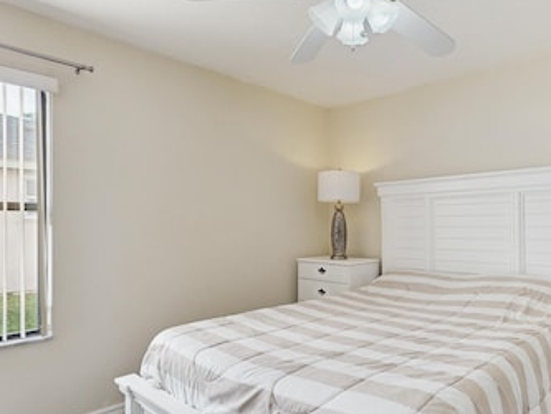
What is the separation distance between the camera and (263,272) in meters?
3.51

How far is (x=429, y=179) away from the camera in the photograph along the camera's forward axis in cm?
308

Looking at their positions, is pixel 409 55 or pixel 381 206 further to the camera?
pixel 381 206

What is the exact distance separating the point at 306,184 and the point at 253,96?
2.97ft

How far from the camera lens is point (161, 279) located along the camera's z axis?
297cm

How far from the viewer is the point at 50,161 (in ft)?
8.49

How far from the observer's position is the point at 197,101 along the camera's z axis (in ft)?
10.5

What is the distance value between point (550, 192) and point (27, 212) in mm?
3066

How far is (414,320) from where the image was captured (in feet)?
6.65

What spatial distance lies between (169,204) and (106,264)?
0.55m

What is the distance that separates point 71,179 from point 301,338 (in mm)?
1680

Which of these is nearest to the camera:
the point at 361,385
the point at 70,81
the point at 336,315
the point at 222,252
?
the point at 361,385

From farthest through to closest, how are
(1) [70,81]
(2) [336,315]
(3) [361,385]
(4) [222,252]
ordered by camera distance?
(4) [222,252] > (1) [70,81] > (2) [336,315] > (3) [361,385]

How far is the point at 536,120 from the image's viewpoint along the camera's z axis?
261cm

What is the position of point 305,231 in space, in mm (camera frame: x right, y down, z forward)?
(305, 225, 3864)

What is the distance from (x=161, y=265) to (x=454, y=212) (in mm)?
2094

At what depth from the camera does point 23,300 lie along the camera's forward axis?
253 centimetres

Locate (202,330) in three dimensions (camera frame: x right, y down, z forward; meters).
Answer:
(-0.31, 0.57, 1.97)

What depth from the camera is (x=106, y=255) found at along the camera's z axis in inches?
109

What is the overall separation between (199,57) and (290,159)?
3.78 ft

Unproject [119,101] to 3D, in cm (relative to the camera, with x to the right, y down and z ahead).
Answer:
(-93, -65, 285)

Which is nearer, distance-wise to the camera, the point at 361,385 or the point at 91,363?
the point at 361,385
